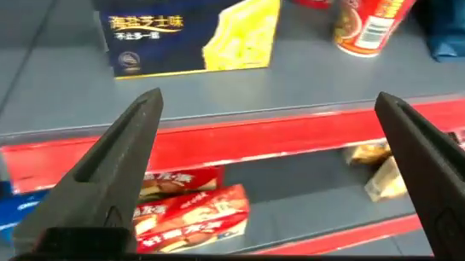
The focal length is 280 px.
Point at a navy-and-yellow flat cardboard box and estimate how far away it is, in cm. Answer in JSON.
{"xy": [184, 26], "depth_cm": 26.5}
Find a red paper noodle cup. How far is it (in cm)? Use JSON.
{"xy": [376, 9], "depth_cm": 32.0}
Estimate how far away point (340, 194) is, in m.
0.679
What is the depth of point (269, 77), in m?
0.316
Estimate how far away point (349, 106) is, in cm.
30.0
